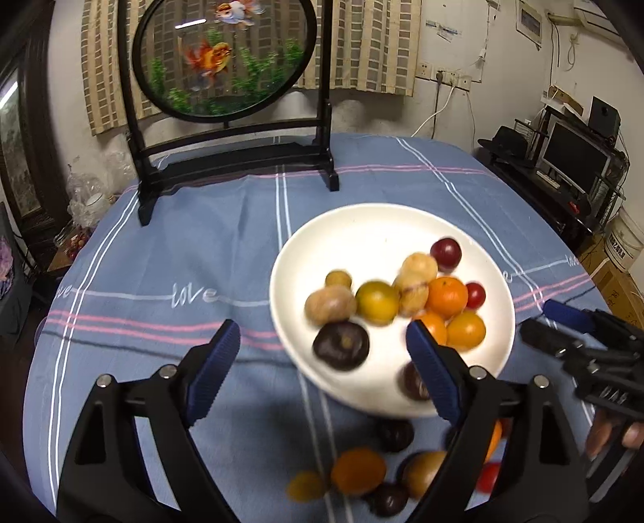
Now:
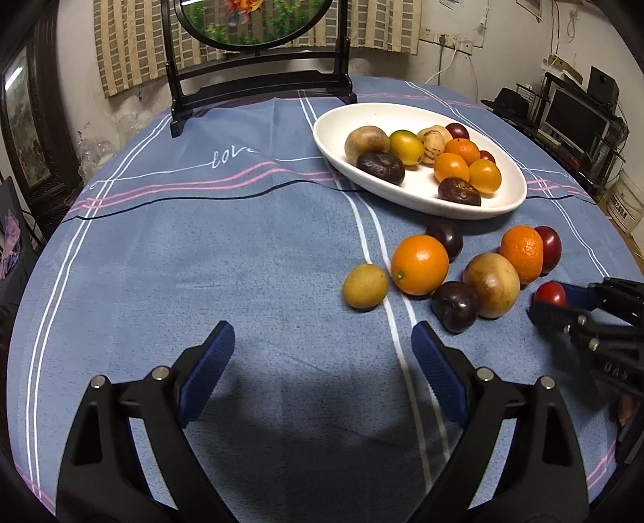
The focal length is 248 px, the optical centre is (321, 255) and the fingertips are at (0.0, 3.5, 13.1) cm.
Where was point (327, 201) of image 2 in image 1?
[280, 392]
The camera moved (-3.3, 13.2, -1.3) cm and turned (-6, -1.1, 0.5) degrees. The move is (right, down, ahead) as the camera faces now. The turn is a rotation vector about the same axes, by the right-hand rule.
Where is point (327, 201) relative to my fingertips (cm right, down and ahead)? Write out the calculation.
Same point in image 1: (280, 392)
Lens distortion: too large to triangulate
Estimated depth ≈ 19.7 cm
Right of the camera = (x − centre x) × depth / focal length = (327 − 321) × 19.7 / 248 = 0.5 cm
Down from the camera = (y − centre y) × depth / focal length = (201 − 255) × 19.7 / 248 = -4.3 cm
From the fingertips = (right, down, depth) − fingertips = (0.5, -4.3, 19.7) − (0.0, 3.5, 13.1) = (0.5, -7.8, 6.6) cm
Is that point where the fingertips would close? no
